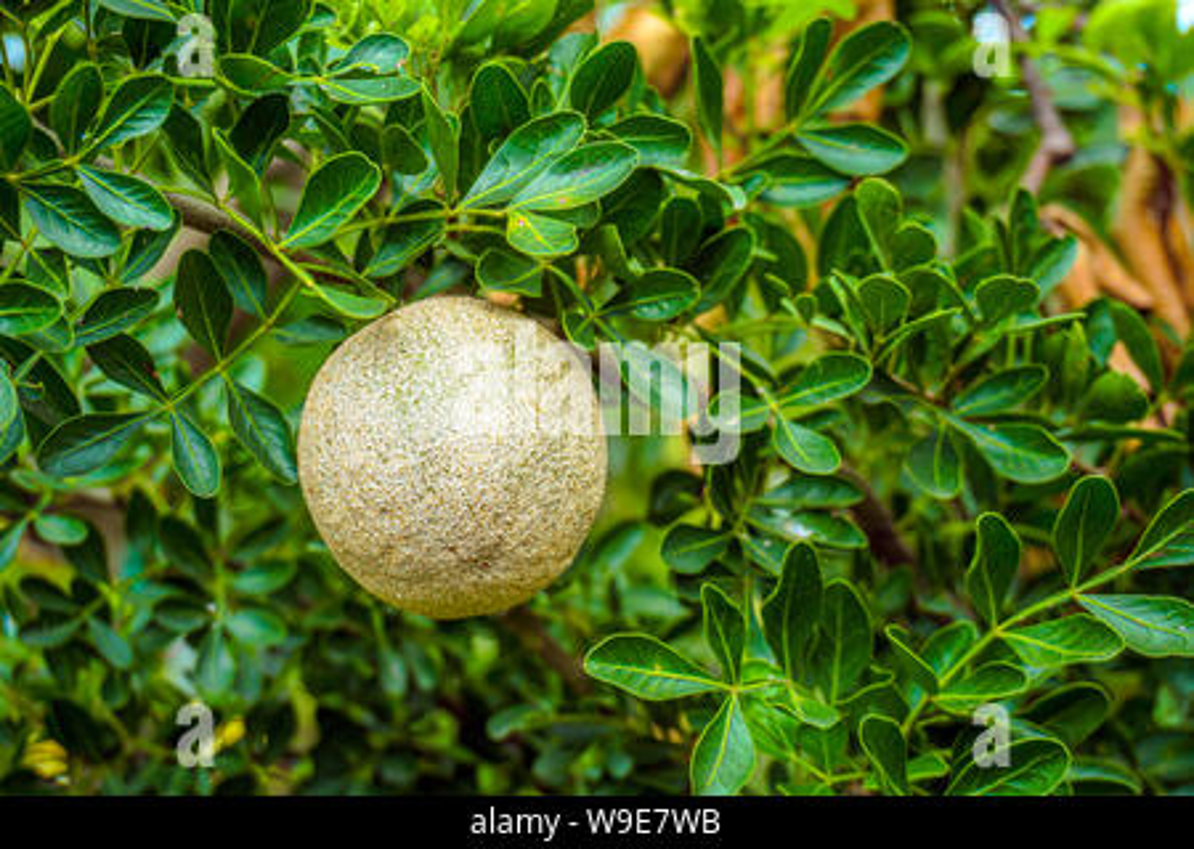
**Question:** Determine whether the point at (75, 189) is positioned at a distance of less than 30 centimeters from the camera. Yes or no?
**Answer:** No

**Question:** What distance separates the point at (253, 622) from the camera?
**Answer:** 51.9 centimeters

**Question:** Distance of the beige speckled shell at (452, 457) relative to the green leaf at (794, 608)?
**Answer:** 10.2 centimeters

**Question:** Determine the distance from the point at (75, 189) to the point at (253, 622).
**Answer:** 17.2 centimeters

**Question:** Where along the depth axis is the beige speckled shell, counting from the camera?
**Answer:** 39.1 centimeters

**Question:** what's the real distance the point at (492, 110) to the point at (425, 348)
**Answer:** 5.9 centimeters

